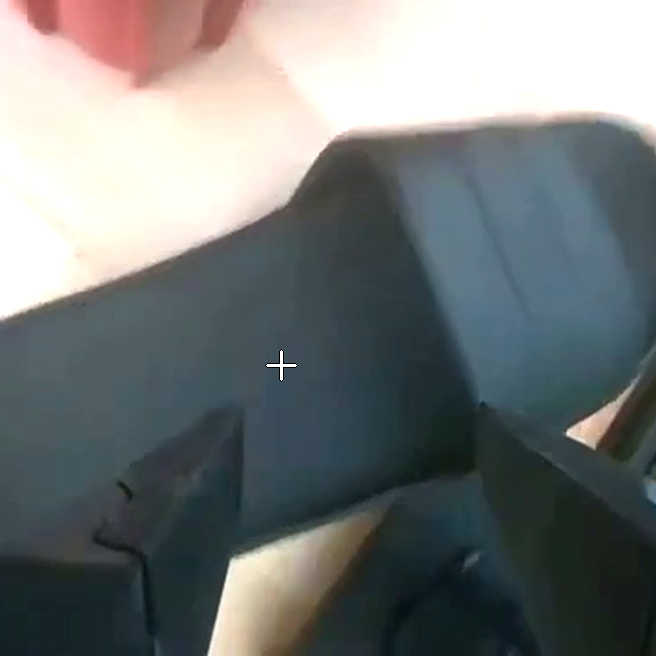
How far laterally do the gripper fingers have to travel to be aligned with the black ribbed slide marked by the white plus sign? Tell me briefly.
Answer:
Around 2.1cm to the left.
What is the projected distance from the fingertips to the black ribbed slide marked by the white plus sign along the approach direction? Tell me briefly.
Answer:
6.3cm in the pointing direction.
